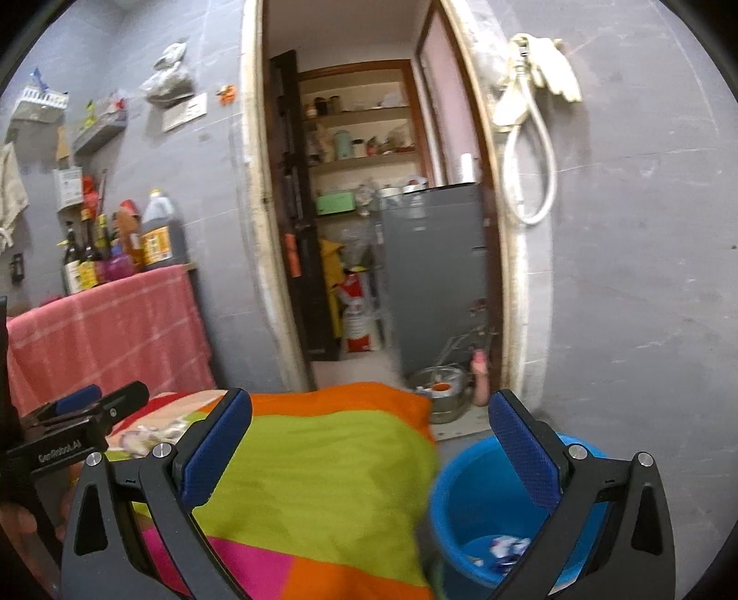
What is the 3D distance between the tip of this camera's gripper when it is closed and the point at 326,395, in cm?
29.8

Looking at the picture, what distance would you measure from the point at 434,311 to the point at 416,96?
1.62m

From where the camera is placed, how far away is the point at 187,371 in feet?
1.99

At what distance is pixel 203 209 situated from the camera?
68.6 cm

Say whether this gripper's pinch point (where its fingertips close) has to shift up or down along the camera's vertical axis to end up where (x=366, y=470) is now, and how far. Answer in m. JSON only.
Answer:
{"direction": "down", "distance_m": 0.120}

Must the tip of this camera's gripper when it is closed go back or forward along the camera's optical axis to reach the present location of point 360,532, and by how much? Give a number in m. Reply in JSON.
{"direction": "forward", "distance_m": 0.043}

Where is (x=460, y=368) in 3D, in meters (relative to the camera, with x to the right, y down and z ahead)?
(0.382, 0.250, 1.093)

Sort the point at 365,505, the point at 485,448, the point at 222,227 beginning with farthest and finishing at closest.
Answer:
the point at 222,227, the point at 485,448, the point at 365,505

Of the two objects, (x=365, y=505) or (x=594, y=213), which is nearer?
(x=365, y=505)

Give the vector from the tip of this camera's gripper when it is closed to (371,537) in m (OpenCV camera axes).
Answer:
(0.003, 0.146, 0.041)

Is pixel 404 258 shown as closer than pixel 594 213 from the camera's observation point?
No

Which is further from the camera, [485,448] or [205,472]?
[485,448]

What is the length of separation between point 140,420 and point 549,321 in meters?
1.07

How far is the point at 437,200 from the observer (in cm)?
105.5

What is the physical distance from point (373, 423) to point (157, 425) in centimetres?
34.4

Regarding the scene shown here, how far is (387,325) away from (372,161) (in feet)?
3.96

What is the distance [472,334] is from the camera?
1.13 m

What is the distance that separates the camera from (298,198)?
1459 millimetres

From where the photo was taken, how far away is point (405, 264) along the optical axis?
1110 millimetres

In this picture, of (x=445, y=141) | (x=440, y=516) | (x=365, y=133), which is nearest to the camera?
(x=440, y=516)

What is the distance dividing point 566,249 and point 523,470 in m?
0.79

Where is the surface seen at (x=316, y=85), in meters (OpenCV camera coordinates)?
(-0.379, -1.695, 1.651)

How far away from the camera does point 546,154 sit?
54.1cm

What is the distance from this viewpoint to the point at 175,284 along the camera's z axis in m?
0.60

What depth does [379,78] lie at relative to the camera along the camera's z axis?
1.66 meters

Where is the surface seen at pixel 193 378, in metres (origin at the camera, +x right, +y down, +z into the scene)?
(-0.452, 0.186, 0.625)

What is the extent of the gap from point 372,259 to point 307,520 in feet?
5.25
